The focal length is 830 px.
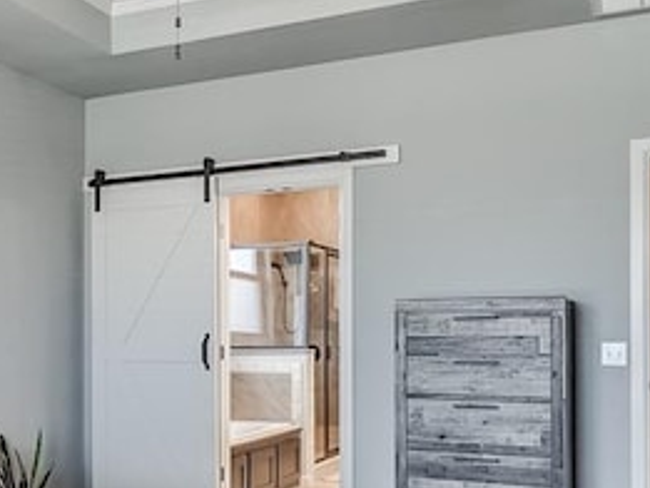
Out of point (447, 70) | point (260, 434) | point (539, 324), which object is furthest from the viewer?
point (260, 434)

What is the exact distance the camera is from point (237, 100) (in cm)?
503

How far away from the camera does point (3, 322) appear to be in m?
4.58

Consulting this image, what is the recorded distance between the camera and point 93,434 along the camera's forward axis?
5.11m

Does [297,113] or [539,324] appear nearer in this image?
[539,324]

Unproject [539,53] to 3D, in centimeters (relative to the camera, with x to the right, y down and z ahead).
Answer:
(107, -94, 441)

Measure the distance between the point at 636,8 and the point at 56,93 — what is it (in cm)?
326

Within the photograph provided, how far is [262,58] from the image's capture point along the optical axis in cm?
469

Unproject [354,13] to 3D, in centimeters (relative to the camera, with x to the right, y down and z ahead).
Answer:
(13, -107, 407)

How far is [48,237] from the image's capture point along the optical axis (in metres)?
4.99

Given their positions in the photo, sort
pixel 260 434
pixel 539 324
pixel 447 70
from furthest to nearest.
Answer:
1. pixel 260 434
2. pixel 447 70
3. pixel 539 324

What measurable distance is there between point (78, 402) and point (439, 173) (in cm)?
265

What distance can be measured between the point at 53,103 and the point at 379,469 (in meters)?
2.94

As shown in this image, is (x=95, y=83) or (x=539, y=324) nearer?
(x=539, y=324)

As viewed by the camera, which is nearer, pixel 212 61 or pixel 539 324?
pixel 539 324

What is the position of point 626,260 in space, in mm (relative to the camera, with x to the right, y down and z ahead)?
(1443, 92, 4157)

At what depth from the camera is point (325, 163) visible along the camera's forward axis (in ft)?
15.6

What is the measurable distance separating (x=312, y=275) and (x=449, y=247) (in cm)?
319

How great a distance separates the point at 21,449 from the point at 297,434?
231 cm

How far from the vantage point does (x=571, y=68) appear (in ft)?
14.3

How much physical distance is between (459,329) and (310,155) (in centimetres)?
139

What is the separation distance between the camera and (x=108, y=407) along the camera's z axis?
16.8 ft

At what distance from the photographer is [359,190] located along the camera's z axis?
4.69 meters
